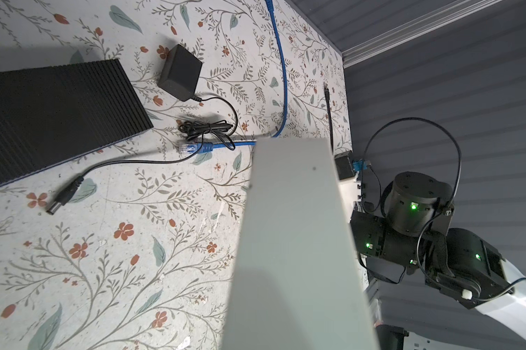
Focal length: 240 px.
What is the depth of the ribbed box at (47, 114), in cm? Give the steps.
True size ≈ 7.1 cm
Opposite edges: (42, 67), (54, 165)
Apparent size = √((54 − 42)² + (165 − 67)²) = 99 px
Distance = focal length × true size ÷ apparent size = 240 × 7.1 ÷ 99 = 17.2 cm
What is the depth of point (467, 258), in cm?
29.4
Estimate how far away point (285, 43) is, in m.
0.52
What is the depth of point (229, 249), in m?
0.33
